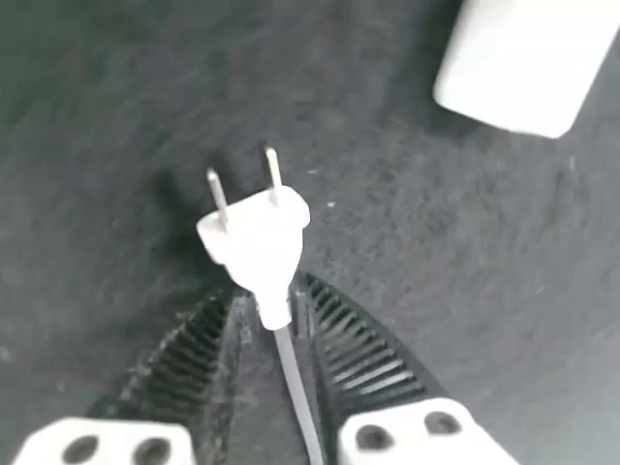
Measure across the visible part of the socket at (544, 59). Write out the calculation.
Actual size ≈ 3.7 cm
Edge pixels: (455, 27), (595, 77)
Apparent size = √((595 - 455)² + (77 - 27)²) = 149 px
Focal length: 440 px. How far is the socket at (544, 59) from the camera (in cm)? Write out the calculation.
Distance = focal length · actual size / apparent size = 440 · 3.7 / 149 = 10.9 cm
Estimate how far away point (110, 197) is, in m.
0.09
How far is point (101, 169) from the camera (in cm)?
8.7
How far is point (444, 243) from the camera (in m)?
0.15
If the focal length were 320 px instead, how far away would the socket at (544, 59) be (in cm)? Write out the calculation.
Distance = focal length · actual size / apparent size = 320 · 3.7 / 149 = 7.9 cm
